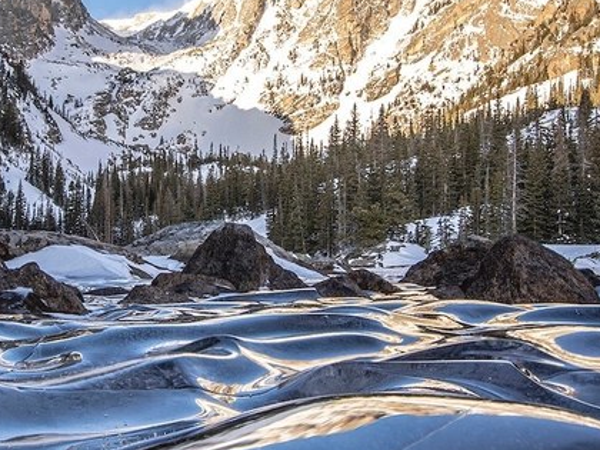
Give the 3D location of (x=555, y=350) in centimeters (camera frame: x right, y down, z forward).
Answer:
(135, 69, 341)

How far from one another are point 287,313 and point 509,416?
357 centimetres

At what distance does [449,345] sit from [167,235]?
175 ft

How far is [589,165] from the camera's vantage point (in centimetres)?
4970

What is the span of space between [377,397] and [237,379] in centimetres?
118

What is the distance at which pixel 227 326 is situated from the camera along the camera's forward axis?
432cm

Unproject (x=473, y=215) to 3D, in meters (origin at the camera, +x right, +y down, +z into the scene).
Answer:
(16.23, -0.77, 60.39)

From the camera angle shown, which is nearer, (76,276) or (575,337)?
(575,337)

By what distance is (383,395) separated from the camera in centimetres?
168

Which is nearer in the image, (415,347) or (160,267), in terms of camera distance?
(415,347)

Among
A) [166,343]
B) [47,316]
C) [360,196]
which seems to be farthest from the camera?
[360,196]

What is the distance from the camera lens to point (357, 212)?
1809 inches

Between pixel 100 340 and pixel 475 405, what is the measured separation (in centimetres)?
272

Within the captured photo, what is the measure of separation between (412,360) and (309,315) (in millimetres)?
1804

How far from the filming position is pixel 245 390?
2.41m

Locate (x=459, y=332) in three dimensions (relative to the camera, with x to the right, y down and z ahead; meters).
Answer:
(1.11, 0.77, 4.40)

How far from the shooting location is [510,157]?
1978 inches

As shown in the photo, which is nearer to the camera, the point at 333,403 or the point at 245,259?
the point at 333,403

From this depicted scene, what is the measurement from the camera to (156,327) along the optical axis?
402 centimetres

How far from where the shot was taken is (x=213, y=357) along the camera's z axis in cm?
297

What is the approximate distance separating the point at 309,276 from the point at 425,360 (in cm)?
1295

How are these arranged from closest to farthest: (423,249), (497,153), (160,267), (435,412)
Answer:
(435,412)
(160,267)
(423,249)
(497,153)

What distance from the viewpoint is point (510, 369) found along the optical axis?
266 cm
